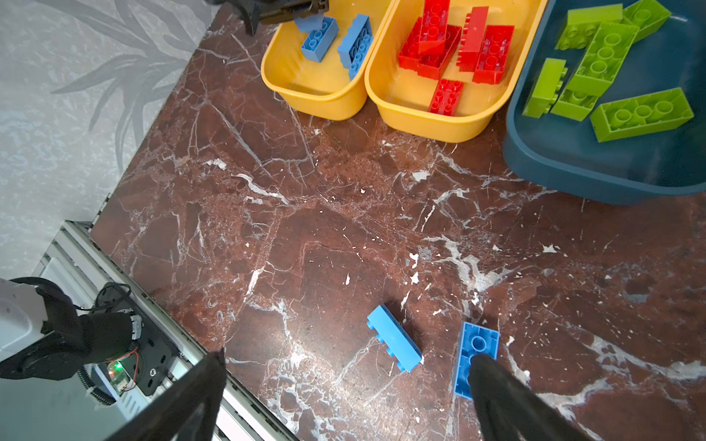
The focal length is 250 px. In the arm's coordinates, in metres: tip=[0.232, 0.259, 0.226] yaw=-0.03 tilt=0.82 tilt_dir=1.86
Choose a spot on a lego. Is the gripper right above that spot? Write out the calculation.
Lego: pixel (621, 117)
Spot straight below the gripper: (397, 325)
Error right in the picture: about 0.240 m
Error up in the picture: about 0.191 m
Picture right, in the arm's axes = (cos(yaw), sin(yaw)) = (cos(-0.03), sin(-0.03)) = (1.000, -0.030)
Picture up, in the arm's axes = (-sin(yaw), cos(yaw)) = (0.030, 1.000)
Move = error right * picture right + error up * picture up = 0.240 * (1.000, -0.030) + 0.191 * (0.030, 1.000) = (0.246, 0.184) m
Target = tip + move = (0.232, 0.259) + (0.246, 0.184) = (0.478, 0.443) m
Distance to move = sqrt(0.246^2 + 0.184^2) = 0.307 m
Lined up (within 0.02 m)? 0.307 >= 0.02, so no
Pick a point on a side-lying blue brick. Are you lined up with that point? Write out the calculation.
Side-lying blue brick: pixel (359, 29)
Spot straight below the gripper: (397, 325)
Error right in the picture: about -0.027 m
Error up in the picture: about 0.378 m
Picture right, in the arm's axes = (cos(yaw), sin(yaw)) = (cos(-0.03), sin(-0.03)) = (1.000, -0.030)
Picture up, in the arm's axes = (-sin(yaw), cos(yaw)) = (0.030, 1.000)
Move = error right * picture right + error up * picture up = -0.027 * (1.000, -0.030) + 0.378 * (0.030, 1.000) = (-0.016, 0.379) m
Target = tip + move = (0.232, 0.259) + (-0.016, 0.379) = (0.216, 0.638) m
Distance to move = sqrt((-0.016)^2 + 0.379^2) = 0.379 m
Lined up (within 0.02 m)? 0.379 >= 0.02, so no
